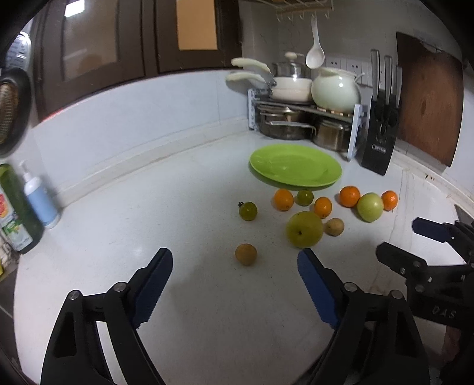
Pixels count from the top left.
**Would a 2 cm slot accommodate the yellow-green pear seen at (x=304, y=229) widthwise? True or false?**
False

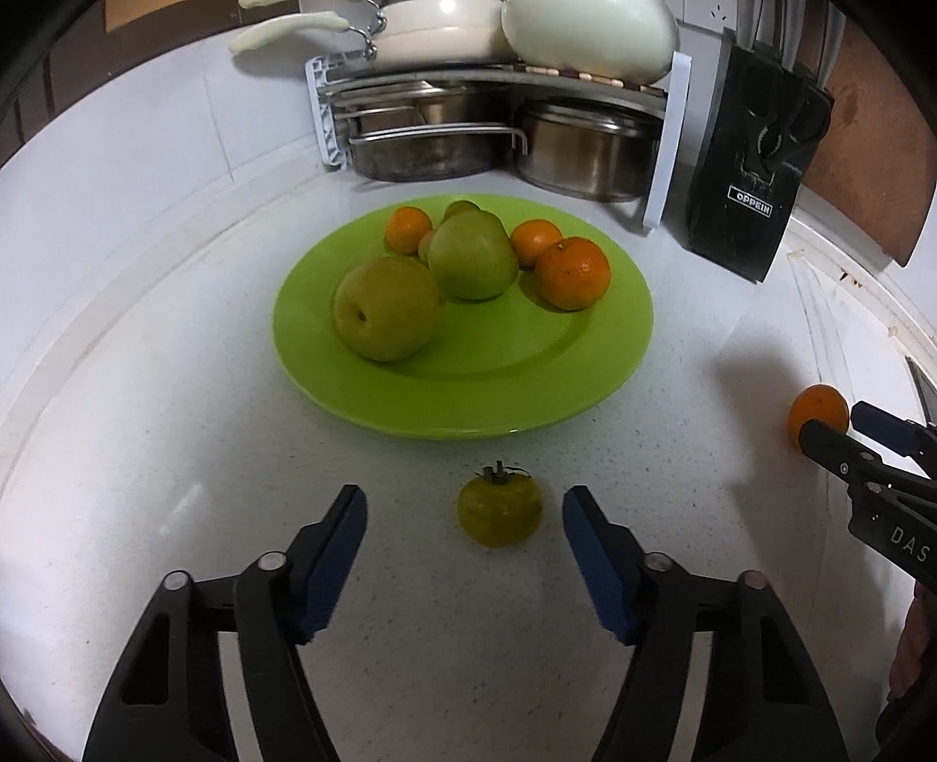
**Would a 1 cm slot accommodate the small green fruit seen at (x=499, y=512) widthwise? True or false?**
False

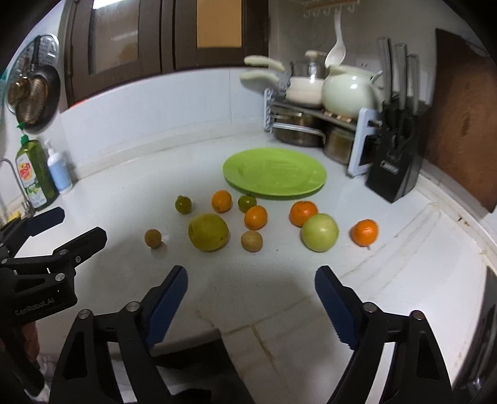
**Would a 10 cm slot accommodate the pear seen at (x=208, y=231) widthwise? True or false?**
True

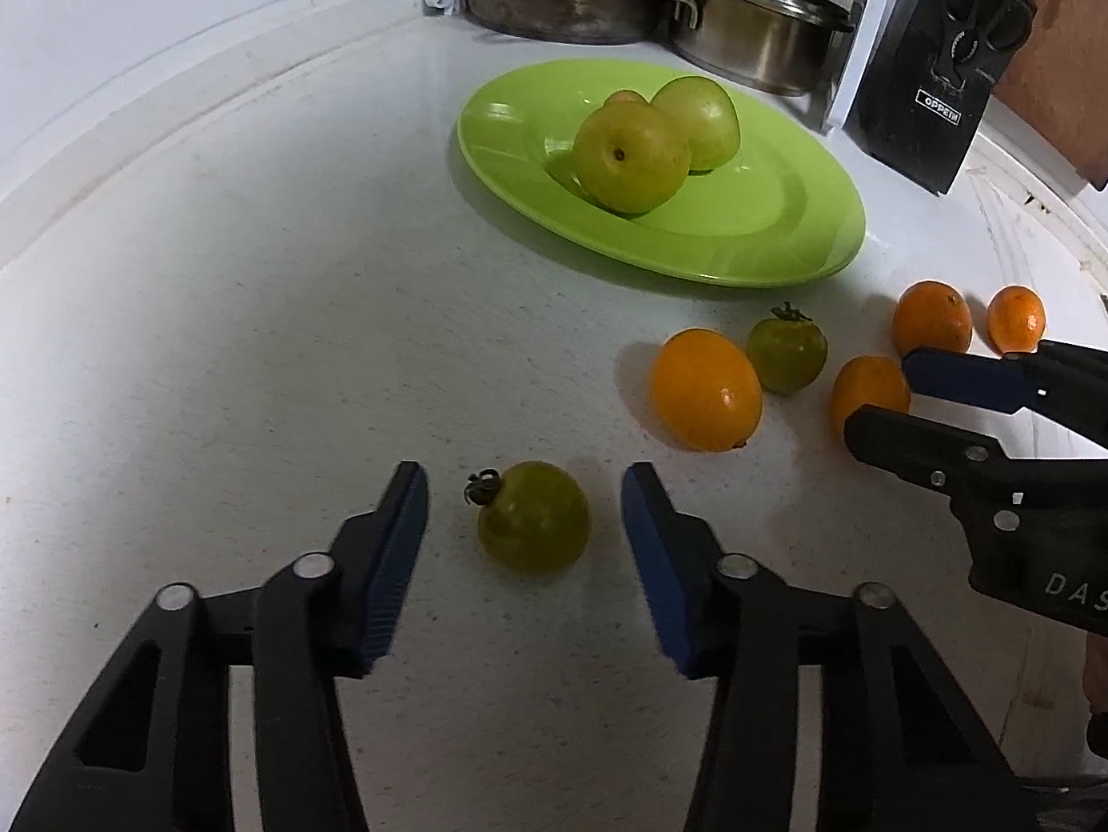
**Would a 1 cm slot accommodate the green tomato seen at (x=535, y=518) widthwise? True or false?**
False

